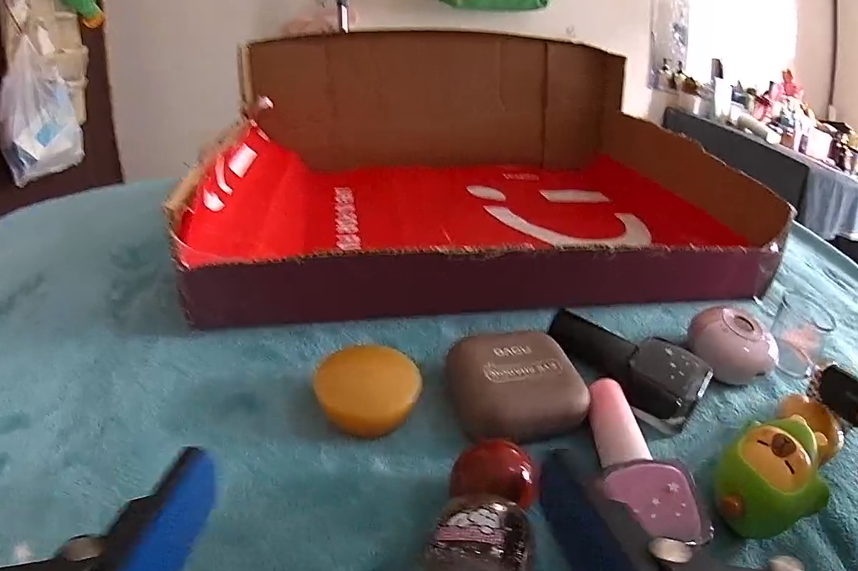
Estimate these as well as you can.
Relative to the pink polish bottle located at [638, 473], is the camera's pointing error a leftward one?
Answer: Yes.
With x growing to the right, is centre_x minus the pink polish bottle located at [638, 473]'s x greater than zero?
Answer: No.
